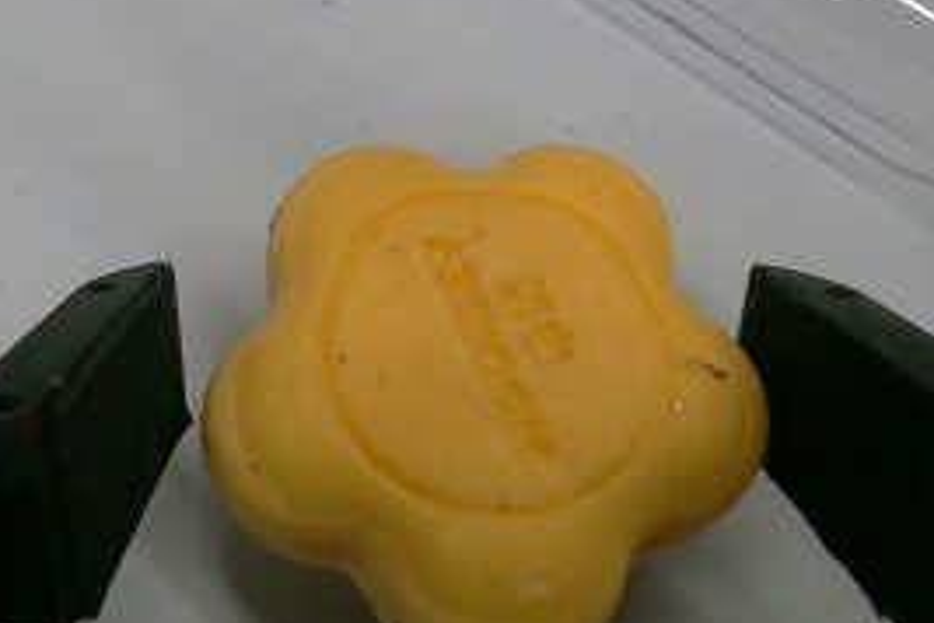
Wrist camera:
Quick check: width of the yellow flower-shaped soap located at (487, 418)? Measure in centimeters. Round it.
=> 6 cm
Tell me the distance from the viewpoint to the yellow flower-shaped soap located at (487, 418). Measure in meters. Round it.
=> 0.08 m
